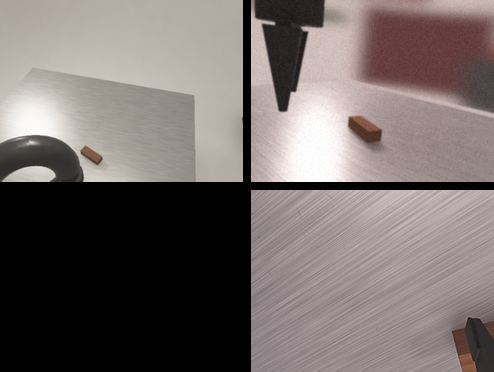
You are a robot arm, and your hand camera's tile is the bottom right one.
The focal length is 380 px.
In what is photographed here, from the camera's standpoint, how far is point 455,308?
31.7cm

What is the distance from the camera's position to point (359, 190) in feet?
0.756

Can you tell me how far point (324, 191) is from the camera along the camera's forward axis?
9.04 inches

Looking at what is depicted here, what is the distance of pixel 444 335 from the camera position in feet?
1.123

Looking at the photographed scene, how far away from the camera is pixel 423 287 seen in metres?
0.296
